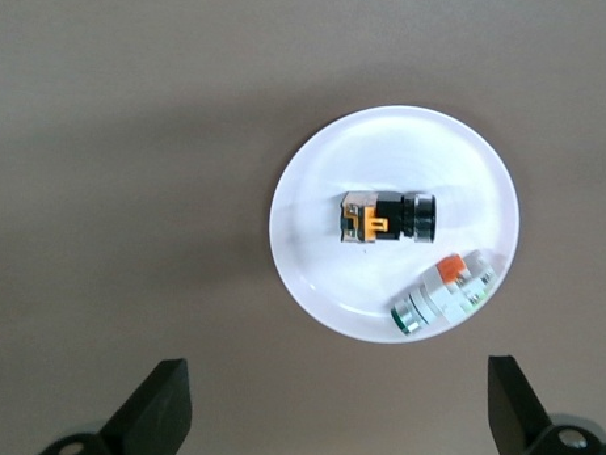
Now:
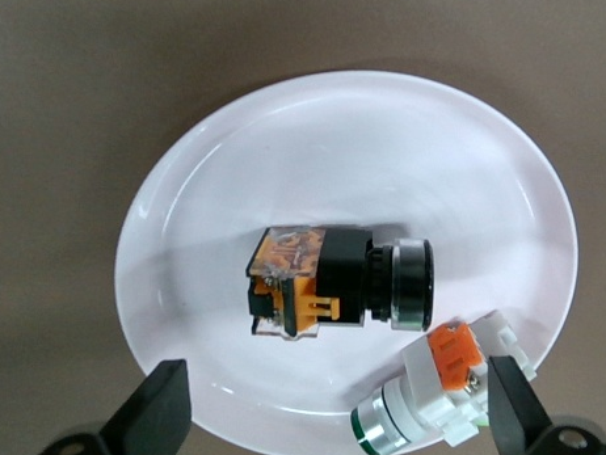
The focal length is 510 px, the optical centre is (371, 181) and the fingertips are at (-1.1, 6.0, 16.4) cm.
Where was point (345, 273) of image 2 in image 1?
[390, 206]
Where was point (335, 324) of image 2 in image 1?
[384, 236]
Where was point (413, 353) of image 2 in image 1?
[428, 273]
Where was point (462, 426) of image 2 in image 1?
[455, 308]
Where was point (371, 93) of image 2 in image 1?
[404, 119]
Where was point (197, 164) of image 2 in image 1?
[312, 155]
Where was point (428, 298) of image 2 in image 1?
[433, 223]
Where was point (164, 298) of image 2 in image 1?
[289, 231]
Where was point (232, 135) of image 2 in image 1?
[331, 140]
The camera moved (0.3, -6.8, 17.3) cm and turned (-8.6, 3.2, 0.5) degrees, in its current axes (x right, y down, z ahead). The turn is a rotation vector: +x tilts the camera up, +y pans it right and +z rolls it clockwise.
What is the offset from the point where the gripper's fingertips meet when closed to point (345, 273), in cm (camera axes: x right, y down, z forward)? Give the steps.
In image 1: (390, 206)
Lens distortion: small
Corrected for the turn = (390, 206) rotated by (8.6, -3.2, -0.5) degrees = (361, 129)
Parallax in y = 129 - 273 = -144 px
Pixels from centre = 129 - 181 = -52 px
Depth = (focal length * move down - pixels from centre * move ahead) / parallax = (510 * (-6.8) - (-52) * 17.3) / (-144) = (-3468 - (-899.6)) / (-144) = -2568.4 / (-144) = 17.8 cm
Right of the camera = (x - centre x) * depth / focal length = (345 - 371) * 17.8 / 510 = -0.9 cm
Down from the camera = (y - centre y) * depth / focal length = (273 - 181) * 17.8 / 510 = 3.2 cm
From the fingertips = (right, down, depth) - fingertips = (-0.9, 3.2, 17.8) - (-1.1, 6.0, 16.4) = (0.2, -2.8, 1.4) cm
Between the fingers? no
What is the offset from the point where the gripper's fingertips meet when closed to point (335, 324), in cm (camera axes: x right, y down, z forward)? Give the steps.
In image 1: (384, 236)
Lens distortion: small
Corrected for the turn = (384, 236) rotated by (8.6, -3.2, -0.5) degrees = (356, 159)
Parallax in y = 159 - 324 = -165 px
Pixels from centre = 159 - 181 = -22 px
Depth = (focal length * move down - pixels from centre * move ahead) / parallax = (510 * (-6.8) - (-22) * 17.3) / (-165) = (-3468 - (-380.6)) / (-165) = -3087.4 / (-165) = 18.7 cm
Right of the camera = (x - centre x) * depth / focal length = (335 - 371) * 18.7 / 510 = -1.3 cm
Down from the camera = (y - centre y) * depth / focal length = (324 - 181) * 18.7 / 510 = 5.2 cm
From the fingertips = (right, down, depth) - fingertips = (-1.3, 5.2, 18.7) - (-1.1, 6.0, 16.4) = (-0.2, -0.8, 2.3) cm
Between the fingers? no
